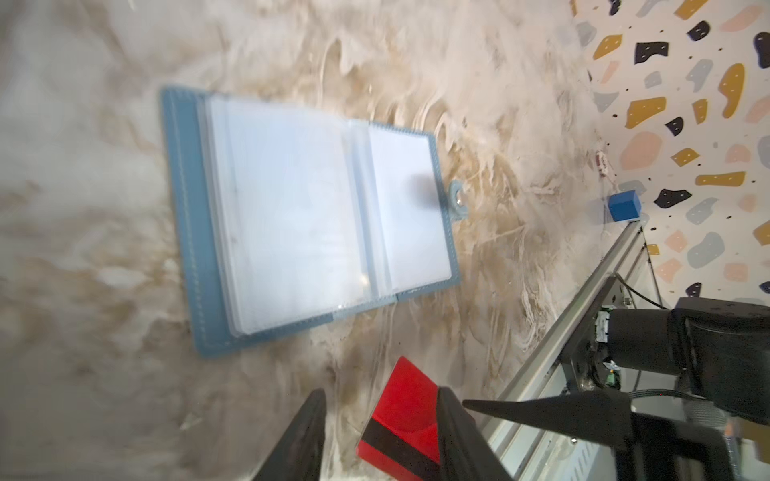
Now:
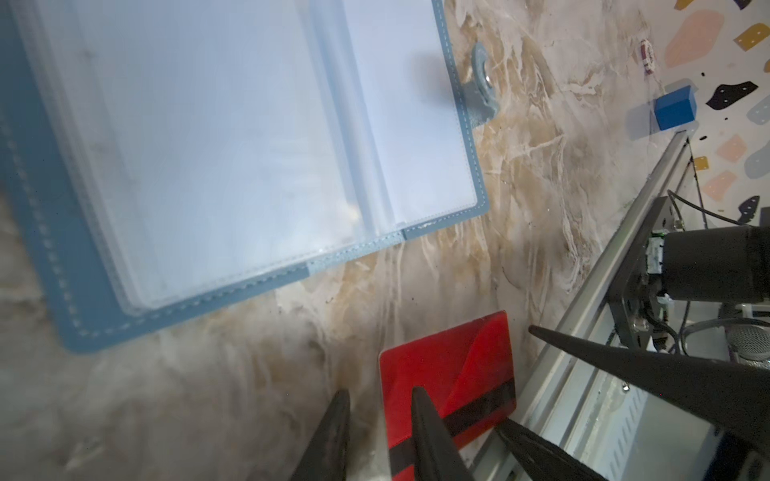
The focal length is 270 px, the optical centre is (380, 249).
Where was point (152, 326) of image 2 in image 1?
[241, 344]
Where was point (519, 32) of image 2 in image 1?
[492, 152]
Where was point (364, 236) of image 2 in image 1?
[370, 297]
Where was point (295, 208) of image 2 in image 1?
[329, 276]
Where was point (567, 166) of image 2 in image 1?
[527, 249]
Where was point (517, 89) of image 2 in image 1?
[488, 192]
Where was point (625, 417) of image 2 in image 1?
[574, 467]
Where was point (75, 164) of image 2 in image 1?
[217, 246]
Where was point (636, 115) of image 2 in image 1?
[591, 208]
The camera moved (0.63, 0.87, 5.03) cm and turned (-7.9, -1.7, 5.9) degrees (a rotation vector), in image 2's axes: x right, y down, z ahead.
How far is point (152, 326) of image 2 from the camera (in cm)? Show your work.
Match in image 1: (241, 344)
Lens distortion: small
Corrected for the turn = (241, 344) rotated by (7.9, 1.7, -5.9) degrees = (264, 315)
Disparity in x = 264 − 152 = 112 px
Pixels from centre = 264 − 380 = -116 px
Depth = (focal length × move right − pixels from centre × move ahead) ÷ disparity = (270 × 0.63 − (-116) × 5.03) ÷ 112 = (170.1 − (-583.48)) ÷ 112 = 753.58 ÷ 112 = 6.7 cm
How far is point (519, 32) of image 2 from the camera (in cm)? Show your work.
Match in image 1: (492, 152)
Lens distortion: small, but non-square pixels can throw off triangulation
Estimated depth ≈ 18.1 cm
